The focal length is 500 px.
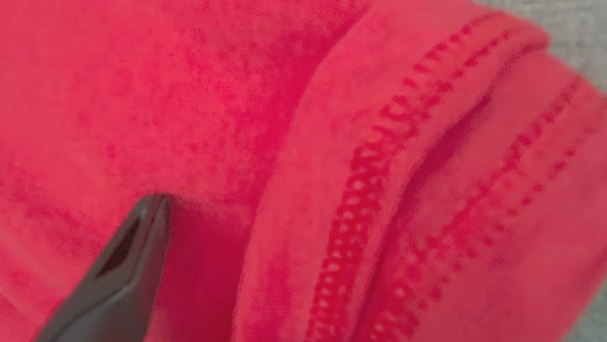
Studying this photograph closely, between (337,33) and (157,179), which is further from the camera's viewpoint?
(157,179)

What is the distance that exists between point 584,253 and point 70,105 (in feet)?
0.346

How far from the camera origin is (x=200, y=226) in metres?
0.104

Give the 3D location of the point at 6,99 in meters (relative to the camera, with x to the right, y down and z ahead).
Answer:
(-0.077, -0.019, 0.122)

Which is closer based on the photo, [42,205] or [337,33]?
[337,33]

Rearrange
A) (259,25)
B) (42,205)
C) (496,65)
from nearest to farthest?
(496,65)
(259,25)
(42,205)

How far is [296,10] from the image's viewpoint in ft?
0.290

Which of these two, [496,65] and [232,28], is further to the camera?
[232,28]

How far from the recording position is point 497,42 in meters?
0.072

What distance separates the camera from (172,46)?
10.1 cm

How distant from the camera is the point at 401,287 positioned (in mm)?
74

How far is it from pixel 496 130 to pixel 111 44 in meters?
0.081

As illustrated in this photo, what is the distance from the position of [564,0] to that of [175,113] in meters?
0.072

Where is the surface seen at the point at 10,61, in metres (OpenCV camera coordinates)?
(-0.075, -0.028, 0.119)

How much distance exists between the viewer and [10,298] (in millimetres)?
128

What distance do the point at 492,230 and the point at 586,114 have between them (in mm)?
21

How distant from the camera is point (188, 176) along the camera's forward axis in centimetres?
10.4

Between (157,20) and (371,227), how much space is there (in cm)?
6.3

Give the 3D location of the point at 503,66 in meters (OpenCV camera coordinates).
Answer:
(0.028, -0.015, 0.073)

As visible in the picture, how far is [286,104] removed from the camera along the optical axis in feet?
0.306

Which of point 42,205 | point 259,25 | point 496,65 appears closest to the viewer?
point 496,65

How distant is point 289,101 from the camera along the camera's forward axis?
9.3 centimetres

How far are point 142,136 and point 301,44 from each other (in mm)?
42
